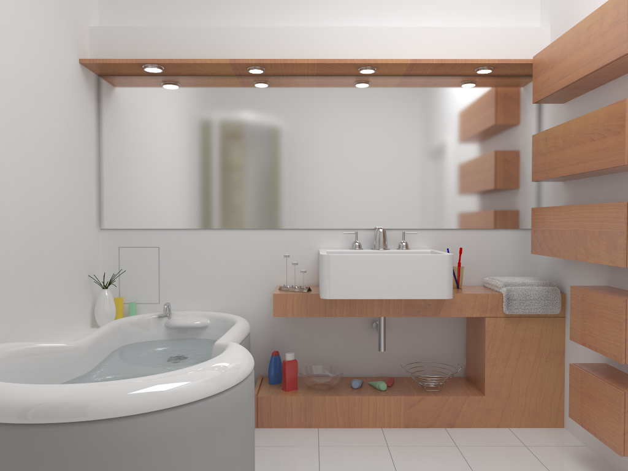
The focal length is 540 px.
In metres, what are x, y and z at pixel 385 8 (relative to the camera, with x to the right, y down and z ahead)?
(0.41, -1.31, 3.15)

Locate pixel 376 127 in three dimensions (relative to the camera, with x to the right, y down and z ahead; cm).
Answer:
(37, -63, 316)

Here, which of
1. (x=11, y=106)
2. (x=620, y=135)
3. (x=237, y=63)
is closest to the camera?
(x=620, y=135)

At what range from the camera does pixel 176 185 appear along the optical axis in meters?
3.17

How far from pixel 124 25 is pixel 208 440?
2540 mm

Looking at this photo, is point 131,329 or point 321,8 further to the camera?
point 321,8

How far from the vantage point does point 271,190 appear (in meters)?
3.17

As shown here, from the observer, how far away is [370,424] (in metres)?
2.85

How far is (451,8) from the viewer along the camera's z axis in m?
3.16

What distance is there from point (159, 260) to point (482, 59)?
2.12 m

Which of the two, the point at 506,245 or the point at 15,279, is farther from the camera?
the point at 506,245

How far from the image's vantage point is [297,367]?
117 inches

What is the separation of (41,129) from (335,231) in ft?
5.27

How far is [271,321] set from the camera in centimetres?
320

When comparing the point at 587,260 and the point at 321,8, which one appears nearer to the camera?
the point at 587,260

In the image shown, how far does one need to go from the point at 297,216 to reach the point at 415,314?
88 centimetres

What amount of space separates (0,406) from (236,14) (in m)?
2.50

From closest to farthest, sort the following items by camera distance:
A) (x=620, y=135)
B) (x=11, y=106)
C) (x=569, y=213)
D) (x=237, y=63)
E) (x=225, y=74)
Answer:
(x=620, y=135)
(x=11, y=106)
(x=569, y=213)
(x=237, y=63)
(x=225, y=74)

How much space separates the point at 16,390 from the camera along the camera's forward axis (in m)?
1.39

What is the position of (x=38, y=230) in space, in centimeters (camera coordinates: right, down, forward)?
(-125, -2, 246)

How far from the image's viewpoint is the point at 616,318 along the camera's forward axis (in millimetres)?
2071

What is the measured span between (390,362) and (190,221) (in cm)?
144

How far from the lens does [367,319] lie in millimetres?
3199
